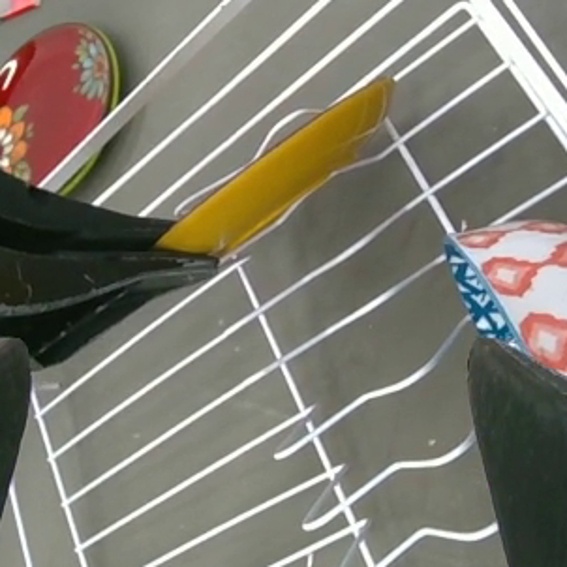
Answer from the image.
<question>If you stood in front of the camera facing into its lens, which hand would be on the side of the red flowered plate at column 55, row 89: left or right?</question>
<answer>right</answer>
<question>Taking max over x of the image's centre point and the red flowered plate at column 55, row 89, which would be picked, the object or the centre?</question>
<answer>the centre</answer>
